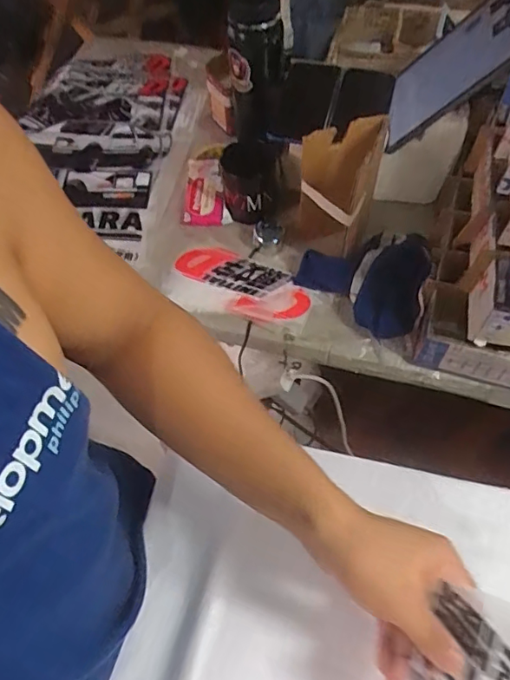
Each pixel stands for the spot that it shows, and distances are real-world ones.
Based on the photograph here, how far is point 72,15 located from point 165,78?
1281mm

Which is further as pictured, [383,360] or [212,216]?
[212,216]

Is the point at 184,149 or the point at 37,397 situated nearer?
the point at 37,397

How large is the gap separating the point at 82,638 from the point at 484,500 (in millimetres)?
358

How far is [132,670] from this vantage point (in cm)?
44.9

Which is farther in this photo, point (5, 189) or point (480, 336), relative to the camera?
point (480, 336)

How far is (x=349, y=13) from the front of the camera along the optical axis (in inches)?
38.89

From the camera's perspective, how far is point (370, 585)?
36.3cm

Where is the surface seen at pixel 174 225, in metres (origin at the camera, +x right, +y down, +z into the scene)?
(-0.130, -0.186, 0.873)

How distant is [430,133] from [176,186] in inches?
15.93

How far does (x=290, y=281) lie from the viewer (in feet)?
2.618

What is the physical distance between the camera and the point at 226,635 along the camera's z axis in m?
0.458

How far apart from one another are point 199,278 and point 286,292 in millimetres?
133

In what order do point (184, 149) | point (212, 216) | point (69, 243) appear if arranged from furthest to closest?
1. point (184, 149)
2. point (212, 216)
3. point (69, 243)

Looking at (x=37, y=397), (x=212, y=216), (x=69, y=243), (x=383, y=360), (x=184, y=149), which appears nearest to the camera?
(x=37, y=397)

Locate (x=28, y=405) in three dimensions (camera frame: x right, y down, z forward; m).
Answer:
(-0.103, 0.030, 0.246)

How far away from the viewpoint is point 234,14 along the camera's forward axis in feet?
2.509

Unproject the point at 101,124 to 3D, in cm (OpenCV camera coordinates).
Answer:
(-28.3, -39.7, 99.5)

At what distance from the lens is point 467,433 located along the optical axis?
4.935 feet

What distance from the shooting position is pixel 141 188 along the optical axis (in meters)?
0.912

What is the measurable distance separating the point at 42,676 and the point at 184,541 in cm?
20.4

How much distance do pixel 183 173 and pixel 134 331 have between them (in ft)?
1.874

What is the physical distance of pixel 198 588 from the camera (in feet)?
1.568
